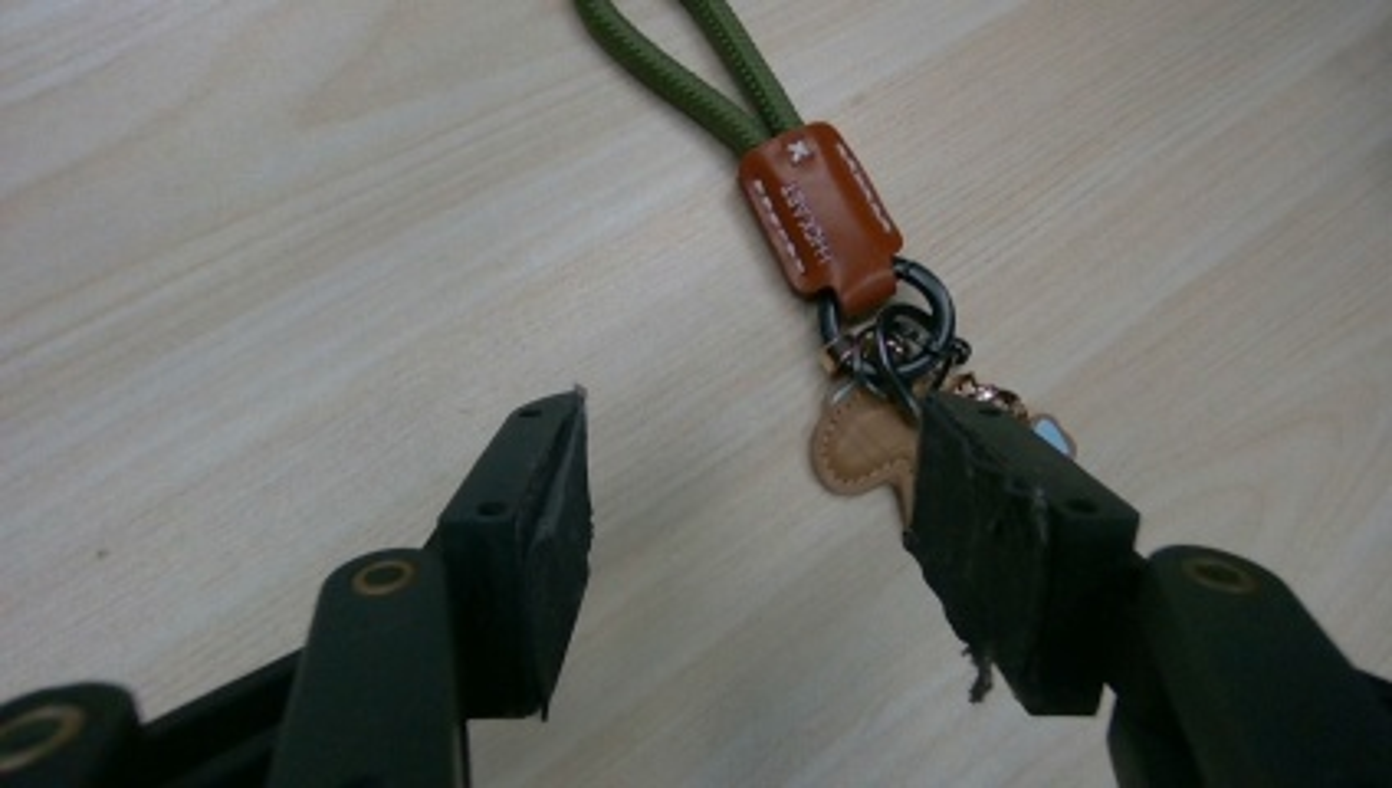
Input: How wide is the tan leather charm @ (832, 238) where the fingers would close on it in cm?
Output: About 2.6 cm.
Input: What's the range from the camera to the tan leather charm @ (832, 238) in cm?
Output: About 15.2 cm.
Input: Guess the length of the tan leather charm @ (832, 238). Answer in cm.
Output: About 4.3 cm.
